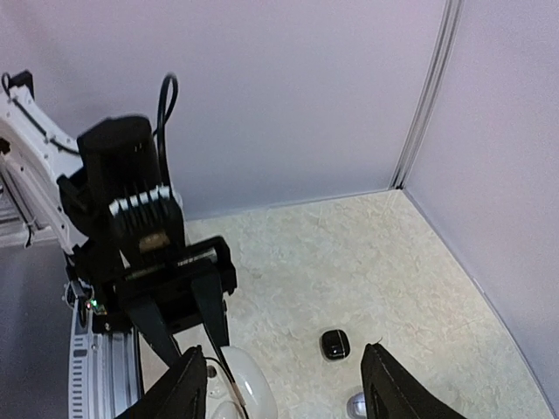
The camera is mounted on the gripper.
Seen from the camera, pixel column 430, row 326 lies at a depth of 500 millimetres.
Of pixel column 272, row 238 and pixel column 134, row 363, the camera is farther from pixel column 272, row 238.
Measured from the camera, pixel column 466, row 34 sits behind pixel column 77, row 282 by 107 millimetres.
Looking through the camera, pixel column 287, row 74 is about 553 millimetres away.
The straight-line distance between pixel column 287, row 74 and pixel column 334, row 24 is 142 millimetres.
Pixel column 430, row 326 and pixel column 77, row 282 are 637 millimetres apart.
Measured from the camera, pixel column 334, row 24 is 500 millimetres away.
